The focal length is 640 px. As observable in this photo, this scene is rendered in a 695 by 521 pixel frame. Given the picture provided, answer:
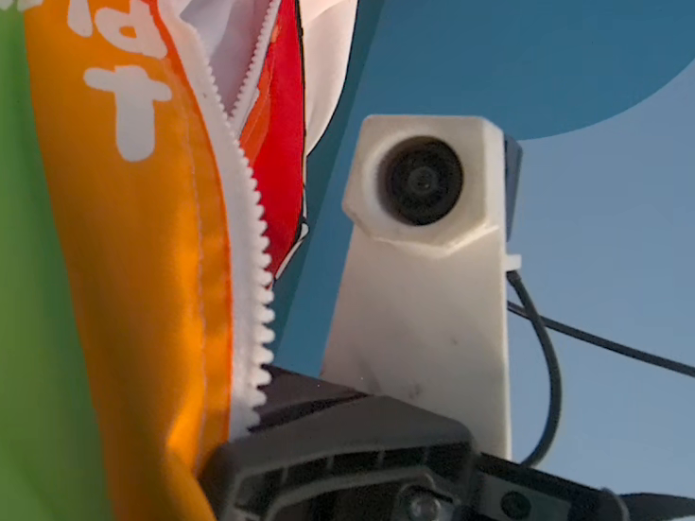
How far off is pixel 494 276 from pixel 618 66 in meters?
0.613

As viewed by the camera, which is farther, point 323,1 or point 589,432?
point 589,432

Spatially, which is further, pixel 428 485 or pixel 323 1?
pixel 323 1

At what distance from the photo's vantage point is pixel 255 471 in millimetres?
117

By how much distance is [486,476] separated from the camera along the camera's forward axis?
17.4 cm

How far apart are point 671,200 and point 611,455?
22.6 centimetres

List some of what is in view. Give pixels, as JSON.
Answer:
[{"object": "zipper teeth", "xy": [264, 319]}]

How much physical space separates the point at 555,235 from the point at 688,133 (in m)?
0.137

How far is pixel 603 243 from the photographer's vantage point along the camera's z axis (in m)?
0.726

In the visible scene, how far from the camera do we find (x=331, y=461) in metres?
0.138

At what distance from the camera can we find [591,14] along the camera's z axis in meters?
0.726

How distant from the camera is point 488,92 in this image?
73.1 cm

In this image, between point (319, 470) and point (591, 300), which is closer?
point (319, 470)

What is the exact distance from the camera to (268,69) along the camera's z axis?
267 millimetres

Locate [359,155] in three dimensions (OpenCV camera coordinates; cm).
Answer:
(0.1, -2.6, 18.0)

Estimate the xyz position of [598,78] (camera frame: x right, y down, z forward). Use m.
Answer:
(0.222, -0.168, 0.726)

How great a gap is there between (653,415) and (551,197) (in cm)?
20.1

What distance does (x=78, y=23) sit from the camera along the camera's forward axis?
12.6cm
